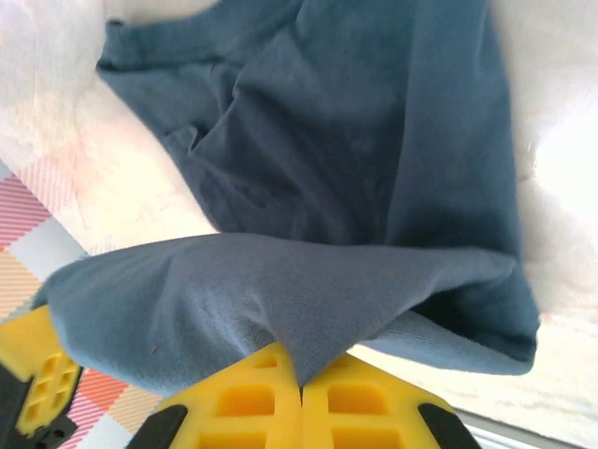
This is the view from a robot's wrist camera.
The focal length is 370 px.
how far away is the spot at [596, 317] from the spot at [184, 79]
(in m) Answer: Roughly 0.259 metres
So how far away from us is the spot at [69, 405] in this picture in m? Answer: Roughly 0.218 metres
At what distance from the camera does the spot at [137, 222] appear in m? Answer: Roughly 0.425 metres
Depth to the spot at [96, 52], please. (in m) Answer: Roughly 0.256 metres
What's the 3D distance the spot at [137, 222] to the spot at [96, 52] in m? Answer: Roughly 0.210 metres
